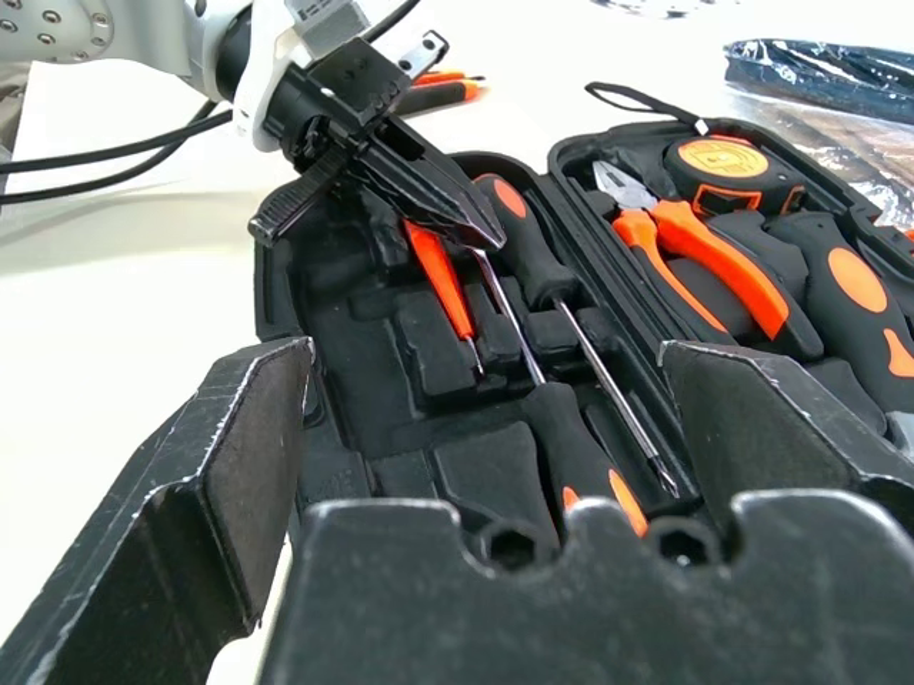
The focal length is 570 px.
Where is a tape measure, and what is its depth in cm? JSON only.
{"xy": [719, 171], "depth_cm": 29.3}
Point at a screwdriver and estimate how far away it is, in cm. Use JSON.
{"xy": [426, 243], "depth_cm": 25.0}
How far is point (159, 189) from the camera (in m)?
0.32
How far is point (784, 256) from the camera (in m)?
0.26
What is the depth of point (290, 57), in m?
0.21
